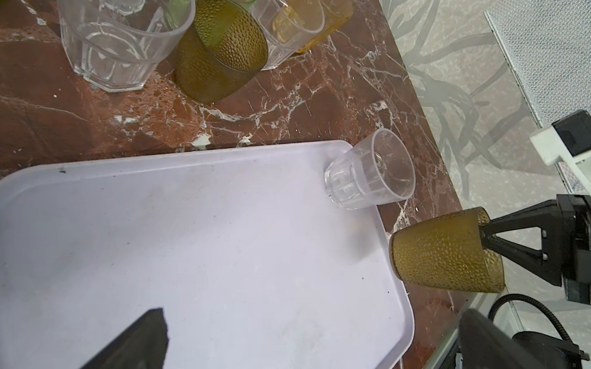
Give the pixel coordinates of the tray.
(171,262)
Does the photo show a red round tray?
no
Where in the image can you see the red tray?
This photo doesn't show any red tray.
What's the distance to the spot at pixel (586,272) from the camera position? Report lengths in mm. Tell me briefly.
Roughly 226 mm from the viewpoint.
